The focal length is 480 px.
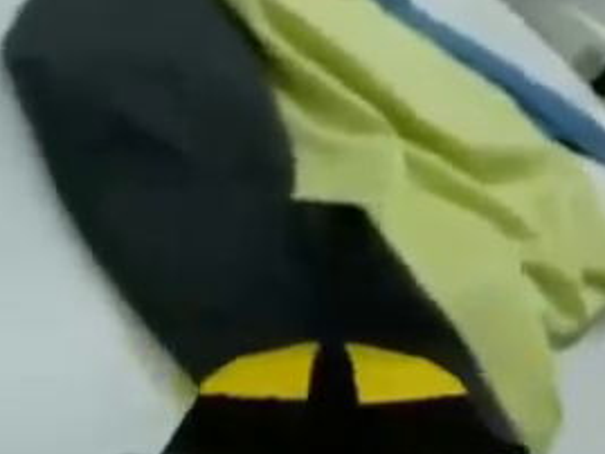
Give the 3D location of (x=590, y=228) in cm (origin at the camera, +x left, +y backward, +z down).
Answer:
(-15.7, -23.0, 0.6)

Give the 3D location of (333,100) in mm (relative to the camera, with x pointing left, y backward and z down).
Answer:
(-14, -207, -56)

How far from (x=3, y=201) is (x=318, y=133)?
128 mm

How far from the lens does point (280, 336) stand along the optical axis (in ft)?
0.41

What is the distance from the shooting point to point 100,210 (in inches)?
5.31

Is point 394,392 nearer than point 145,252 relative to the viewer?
Yes

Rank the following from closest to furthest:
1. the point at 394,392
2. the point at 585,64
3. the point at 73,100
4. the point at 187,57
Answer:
the point at 394,392 → the point at 73,100 → the point at 187,57 → the point at 585,64

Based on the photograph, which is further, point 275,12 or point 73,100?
point 275,12

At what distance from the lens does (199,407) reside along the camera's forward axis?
8.9 centimetres

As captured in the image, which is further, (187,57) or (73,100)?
(187,57)

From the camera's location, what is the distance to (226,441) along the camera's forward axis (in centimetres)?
7.9

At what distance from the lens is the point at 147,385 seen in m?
0.11

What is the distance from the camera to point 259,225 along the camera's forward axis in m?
0.15

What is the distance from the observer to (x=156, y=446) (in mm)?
106

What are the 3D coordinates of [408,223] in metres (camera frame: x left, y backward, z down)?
(-0.042, -0.188, -0.001)

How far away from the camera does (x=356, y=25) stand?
289 millimetres

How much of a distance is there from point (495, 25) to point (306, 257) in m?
0.54

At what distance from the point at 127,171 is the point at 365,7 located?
0.25 m

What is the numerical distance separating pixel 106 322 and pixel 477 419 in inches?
3.65

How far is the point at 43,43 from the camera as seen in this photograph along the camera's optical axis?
0.504ft

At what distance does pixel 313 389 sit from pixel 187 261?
57mm

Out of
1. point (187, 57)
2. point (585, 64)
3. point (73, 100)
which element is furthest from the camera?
point (585, 64)

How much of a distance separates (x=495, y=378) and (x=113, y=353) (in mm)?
112
